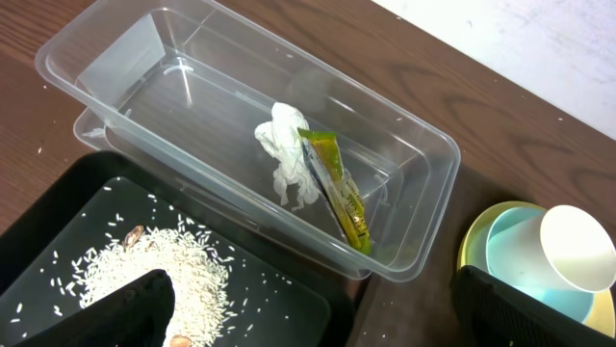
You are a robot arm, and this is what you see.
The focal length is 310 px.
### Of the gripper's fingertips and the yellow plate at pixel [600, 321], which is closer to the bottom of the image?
The yellow plate at pixel [600, 321].

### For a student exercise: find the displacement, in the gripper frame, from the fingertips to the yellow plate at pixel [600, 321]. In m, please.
0.315 m to the right / 0.219 m down / 0.162 m forward.

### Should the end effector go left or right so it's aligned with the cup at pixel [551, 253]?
Right.

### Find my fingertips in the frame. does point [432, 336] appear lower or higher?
Lower.

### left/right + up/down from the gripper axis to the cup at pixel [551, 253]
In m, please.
0.212 m to the right / 0.110 m down.

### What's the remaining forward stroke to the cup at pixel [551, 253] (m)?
0.143 m.

